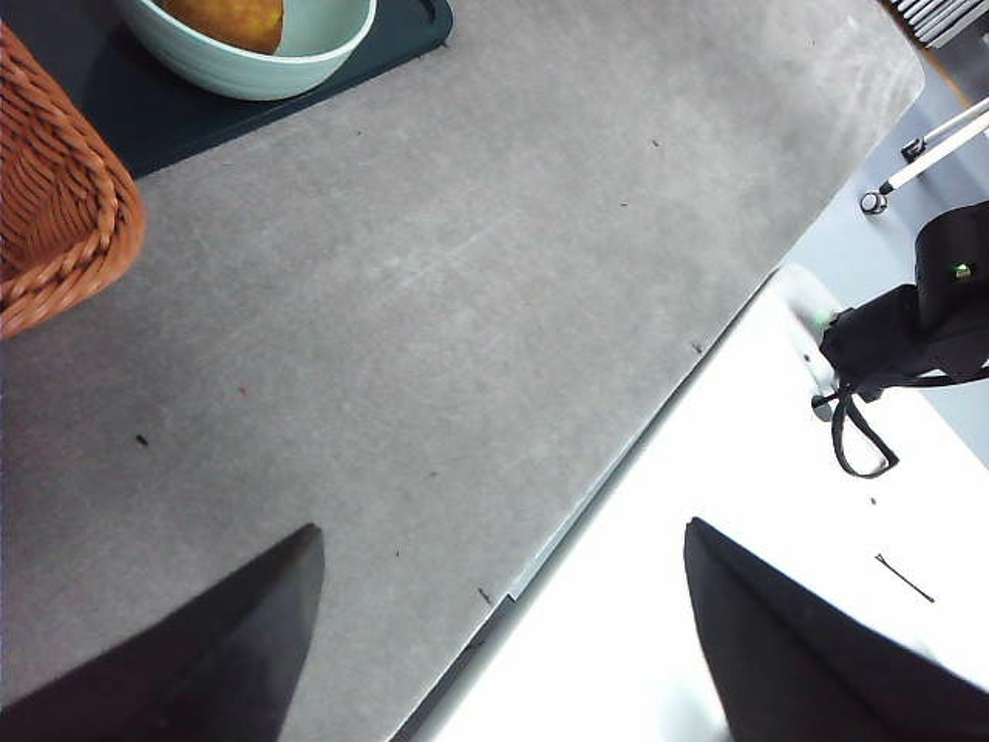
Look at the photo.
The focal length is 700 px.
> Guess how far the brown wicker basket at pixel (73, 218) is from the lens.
around 243 mm
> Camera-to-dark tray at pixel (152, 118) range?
around 323 mm
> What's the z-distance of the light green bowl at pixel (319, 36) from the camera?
around 361 mm
